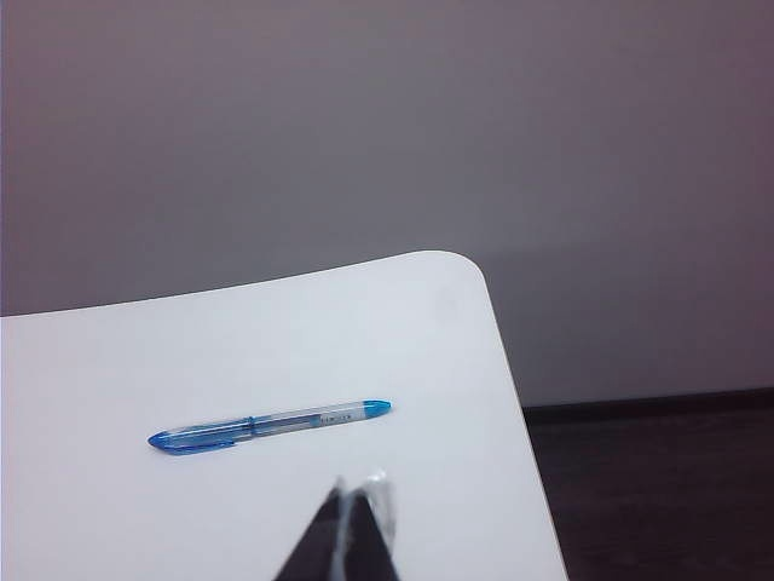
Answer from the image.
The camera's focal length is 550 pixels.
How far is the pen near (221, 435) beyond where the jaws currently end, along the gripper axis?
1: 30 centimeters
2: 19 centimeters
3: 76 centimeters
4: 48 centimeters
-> 2
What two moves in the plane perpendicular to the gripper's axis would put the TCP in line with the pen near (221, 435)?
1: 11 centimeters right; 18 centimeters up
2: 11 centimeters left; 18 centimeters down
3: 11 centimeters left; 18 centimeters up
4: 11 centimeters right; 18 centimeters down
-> 2
